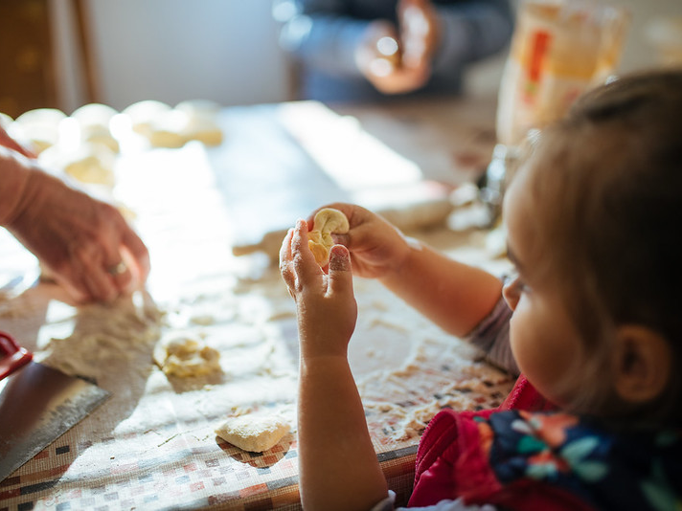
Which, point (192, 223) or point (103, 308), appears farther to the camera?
point (192, 223)

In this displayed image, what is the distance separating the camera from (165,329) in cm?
83

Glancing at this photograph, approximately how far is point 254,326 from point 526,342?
17.3 inches

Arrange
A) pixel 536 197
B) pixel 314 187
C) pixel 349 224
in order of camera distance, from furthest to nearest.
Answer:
1. pixel 314 187
2. pixel 349 224
3. pixel 536 197

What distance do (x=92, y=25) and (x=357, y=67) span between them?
1351 mm

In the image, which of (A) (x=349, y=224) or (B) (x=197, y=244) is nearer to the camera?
(A) (x=349, y=224)

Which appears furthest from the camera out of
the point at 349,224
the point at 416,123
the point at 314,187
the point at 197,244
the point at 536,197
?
the point at 416,123

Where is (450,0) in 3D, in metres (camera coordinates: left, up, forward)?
(-0.40, 0.92, 2.17)

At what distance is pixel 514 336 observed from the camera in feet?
1.74

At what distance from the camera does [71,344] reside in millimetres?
774

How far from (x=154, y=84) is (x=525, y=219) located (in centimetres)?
268

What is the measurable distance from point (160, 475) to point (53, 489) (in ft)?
0.31

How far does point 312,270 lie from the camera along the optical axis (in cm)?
61

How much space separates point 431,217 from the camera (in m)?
1.16

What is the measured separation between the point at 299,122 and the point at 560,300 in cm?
128

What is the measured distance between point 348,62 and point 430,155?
64 centimetres

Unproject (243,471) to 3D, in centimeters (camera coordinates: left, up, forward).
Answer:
(10, -21, 59)

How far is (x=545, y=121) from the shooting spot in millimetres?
1180

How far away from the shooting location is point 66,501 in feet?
1.78

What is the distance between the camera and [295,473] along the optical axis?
0.59 meters

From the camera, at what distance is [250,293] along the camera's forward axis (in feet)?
3.07

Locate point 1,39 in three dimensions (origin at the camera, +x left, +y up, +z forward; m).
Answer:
(1.13, 0.72, 2.00)

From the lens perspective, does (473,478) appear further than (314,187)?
No
